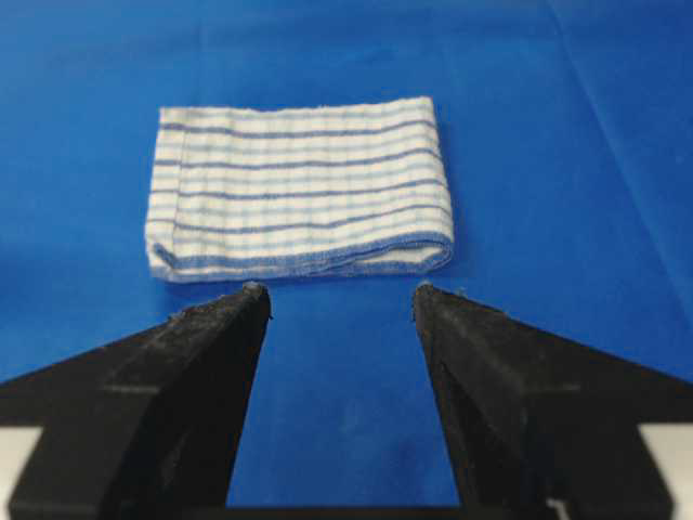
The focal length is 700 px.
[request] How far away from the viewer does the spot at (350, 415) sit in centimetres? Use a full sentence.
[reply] The camera sees the spot at (350, 415) at a depth of 35.0 centimeters.
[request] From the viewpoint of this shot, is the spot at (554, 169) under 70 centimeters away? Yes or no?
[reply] yes
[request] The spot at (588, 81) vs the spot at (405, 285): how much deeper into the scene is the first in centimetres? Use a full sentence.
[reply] The depth gap between the spot at (405, 285) and the farther spot at (588, 81) is 10.7 centimeters.
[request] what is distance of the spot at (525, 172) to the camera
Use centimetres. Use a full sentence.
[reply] From the viewpoint of this photo, the spot at (525, 172) is 45.1 centimeters away.
